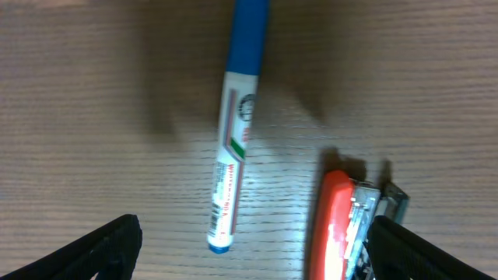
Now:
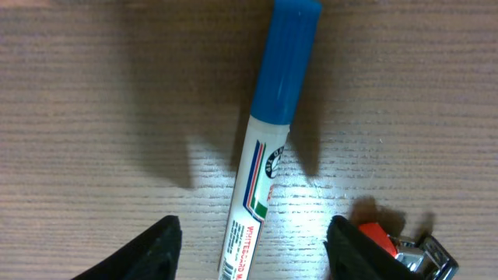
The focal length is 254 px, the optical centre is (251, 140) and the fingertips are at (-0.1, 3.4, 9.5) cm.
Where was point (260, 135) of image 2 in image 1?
[233, 84]
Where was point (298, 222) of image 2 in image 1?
[275, 172]
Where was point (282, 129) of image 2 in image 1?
[251, 78]
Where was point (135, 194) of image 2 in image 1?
[141, 150]
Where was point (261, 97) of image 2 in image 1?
[233, 54]
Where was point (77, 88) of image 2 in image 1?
[102, 62]
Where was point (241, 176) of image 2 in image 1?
[221, 121]
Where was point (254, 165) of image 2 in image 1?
[229, 109]
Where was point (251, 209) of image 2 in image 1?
[230, 148]
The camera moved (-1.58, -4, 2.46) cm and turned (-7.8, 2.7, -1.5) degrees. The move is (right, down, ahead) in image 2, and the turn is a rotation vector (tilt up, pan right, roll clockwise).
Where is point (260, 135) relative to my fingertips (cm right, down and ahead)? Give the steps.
Same point in image 1: (233, 84)
Lens distortion: small
Corrected for the turn = (233, 84) rotated by (7.8, -2.7, 1.5) degrees = (222, 45)
Parallax in y = 45 - 135 = -90 px
Pixels from centre = 45 - 140 = -95 px
Depth = (focal length * move down - pixels from centre * move ahead) / parallax = (254 * (-4) - (-95) * 2.46) / (-90) = (-1016 - (-233.7)) / (-90) = -782.3 / (-90) = 8.7 cm
Right of the camera = (x - centre x) * depth / focal length = (260 - 251) * 8.7 / 254 = 0.3 cm
Down from the camera = (y - centre y) * depth / focal length = (135 - 140) * 8.7 / 254 = -0.2 cm
Offset = (right, down, depth) - fingertips = (0.3, -0.2, 8.7) - (-0.1, 3.4, 9.5) = (0.4, -3.6, -0.8) cm
Between the fingers? no
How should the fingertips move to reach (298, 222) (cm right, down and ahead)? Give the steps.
Same point in image 1: (275, 172)
Lens distortion: small
Corrected for the turn = (275, 172) rotated by (7.8, -2.7, 1.5) degrees = (262, 138)
Parallax in y = 138 - 222 = -84 px
Pixels from centre = 138 - 140 = -2 px
Depth = (focal length * move down - pixels from centre * move ahead) / parallax = (254 * (-4) - (-2) * 2.46) / (-84) = (-1016 - (-4.92)) / (-84) = -1011.08 / (-84) = 12.0 cm
Right of the camera = (x - centre x) * depth / focal length = (298 - 251) * 12.0 / 254 = 2.2 cm
Down from the camera = (y - centre y) * depth / focal length = (222 - 140) * 12.0 / 254 = 3.9 cm
Offset = (right, down, depth) - fingertips = (2.2, 3.9, 12.0) - (-0.1, 3.4, 9.5) = (2.3, 0.5, 2.5) cm
Between the fingers? no
